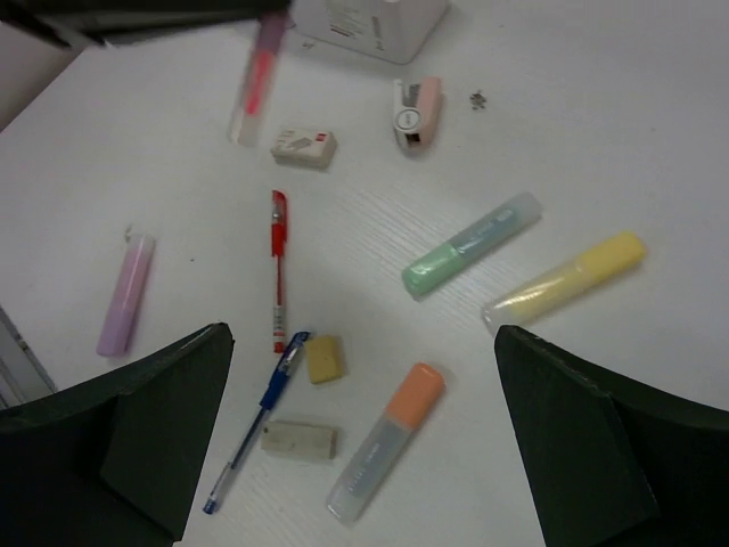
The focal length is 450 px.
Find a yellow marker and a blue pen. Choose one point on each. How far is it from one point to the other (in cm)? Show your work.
Yellow marker: pixel (619, 253), depth ≈ 30.4 cm
Blue pen: pixel (279, 378), depth ≈ 34.3 cm
Difference across the image ≈ 25.6 cm
Depth difference = 34.3 − 30.4 = 3.9 cm
Straight-line distance = √(difference across the image² + depth difference²) = √(25.6² + 3.9²) = 25.9 cm
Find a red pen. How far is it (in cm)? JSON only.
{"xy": [279, 219], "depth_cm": 39.7}
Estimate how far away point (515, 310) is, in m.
0.315
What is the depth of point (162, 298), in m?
0.406
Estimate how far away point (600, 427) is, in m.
0.081
